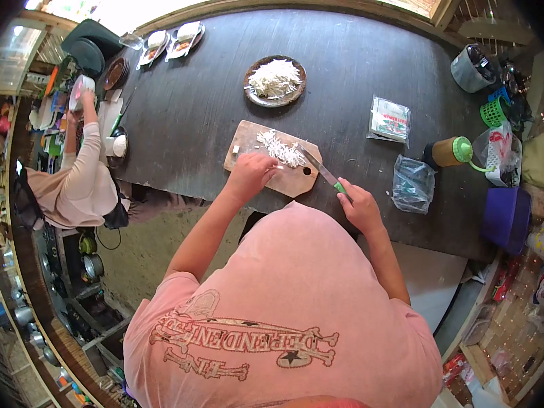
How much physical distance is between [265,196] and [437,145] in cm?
52.6

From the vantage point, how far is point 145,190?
0.944 m

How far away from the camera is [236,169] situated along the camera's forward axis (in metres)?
0.504

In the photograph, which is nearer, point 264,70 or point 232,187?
point 232,187

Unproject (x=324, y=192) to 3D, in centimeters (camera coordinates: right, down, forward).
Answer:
(14.9, -3.2, 58.3)

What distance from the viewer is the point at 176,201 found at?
1285 mm

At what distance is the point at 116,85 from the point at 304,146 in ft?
3.476

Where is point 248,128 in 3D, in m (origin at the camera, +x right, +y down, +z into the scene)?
(-0.071, -0.225, 0.596)

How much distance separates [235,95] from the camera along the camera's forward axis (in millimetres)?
610

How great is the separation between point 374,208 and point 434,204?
25.3cm

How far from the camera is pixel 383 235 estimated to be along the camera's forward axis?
45.4 cm

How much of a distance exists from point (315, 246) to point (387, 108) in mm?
445

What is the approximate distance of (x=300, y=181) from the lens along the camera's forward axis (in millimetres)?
579

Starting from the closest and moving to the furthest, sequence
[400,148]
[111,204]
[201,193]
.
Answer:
[400,148] < [201,193] < [111,204]

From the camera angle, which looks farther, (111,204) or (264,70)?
(111,204)

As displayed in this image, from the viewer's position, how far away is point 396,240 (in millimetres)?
538

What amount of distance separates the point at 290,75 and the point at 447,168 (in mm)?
569

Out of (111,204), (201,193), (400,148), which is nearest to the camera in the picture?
(400,148)

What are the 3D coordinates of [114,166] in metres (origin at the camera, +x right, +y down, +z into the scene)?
(-0.754, -0.189, 0.778)

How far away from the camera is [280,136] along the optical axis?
1.884 feet

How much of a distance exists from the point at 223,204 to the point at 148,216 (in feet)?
2.639

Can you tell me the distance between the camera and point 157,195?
1.026 metres
